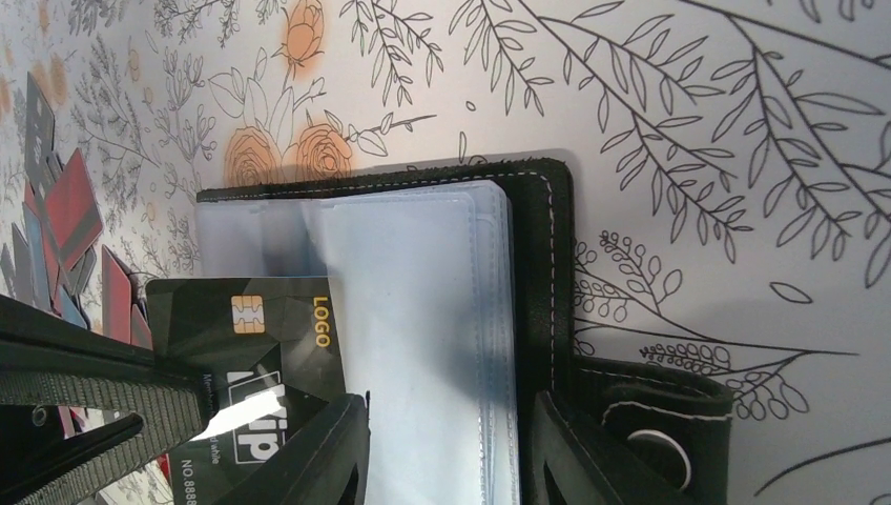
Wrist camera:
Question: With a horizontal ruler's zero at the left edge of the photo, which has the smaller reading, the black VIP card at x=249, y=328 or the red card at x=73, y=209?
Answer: The red card.

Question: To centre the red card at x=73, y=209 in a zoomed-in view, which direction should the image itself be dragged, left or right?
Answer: Right.

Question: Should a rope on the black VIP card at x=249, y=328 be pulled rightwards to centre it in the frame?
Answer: Yes.

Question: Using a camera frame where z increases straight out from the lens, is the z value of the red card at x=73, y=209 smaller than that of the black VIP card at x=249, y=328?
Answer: No.

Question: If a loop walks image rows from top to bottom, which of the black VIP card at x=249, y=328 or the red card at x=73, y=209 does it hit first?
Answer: The red card.

